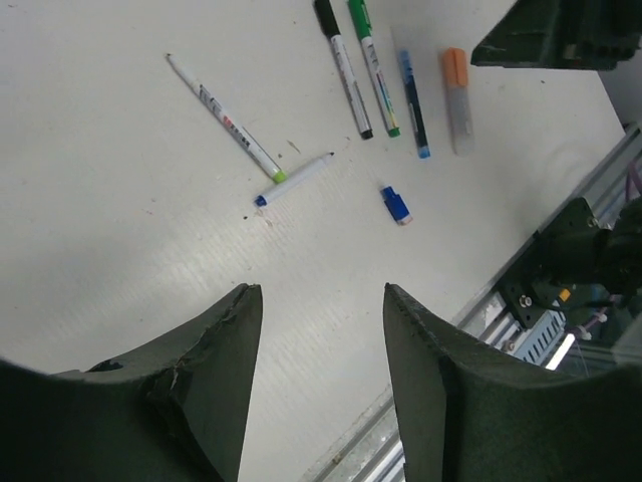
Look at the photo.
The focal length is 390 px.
the thin white plastic pen barrel at (319, 163) offset from fingertips along pointing direction (mm): 199
the orange cap at (455, 65) L/R of the fingertips: right
approach-axis distance from the fingertips to the blue cap at (395, 205) (mm): 189
gripper advance to level with the orange cap at (455, 65) (mm): 340
